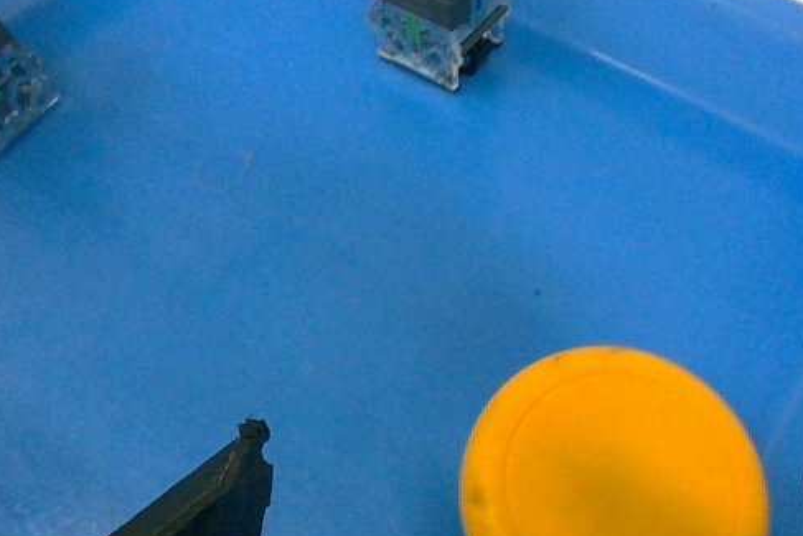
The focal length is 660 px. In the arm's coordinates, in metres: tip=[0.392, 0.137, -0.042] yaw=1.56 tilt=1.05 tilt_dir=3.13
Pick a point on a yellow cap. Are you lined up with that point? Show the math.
Yellow cap: pixel (615, 502)
Spot straight below the gripper: (534, 458)
Offset right in the image: about 0.007 m
Offset up in the image: about -0.012 m
Image right, in the arm's axes = (cos(yaw), sin(yaw)) = (cos(1.56), sin(1.56)) = (0.011, 1.000)
Image up, in the arm's axes = (-sin(yaw), cos(yaw)) = (-1.000, 0.011)
Move = offset right * image right + offset up * image up = 0.007 * (0.011, 1.000) + (-0.012) * (-1.000, 0.011) = (0.012, 0.007) m
Goal = tip + move = (0.392, 0.137) + (0.012, 0.007) = (0.404, 0.144) m
Length of the move = sqrt(0.012^2 + 0.007^2) = 0.014 m
Lined up (within 0.02 m)? 0.014 < 0.02, so yes
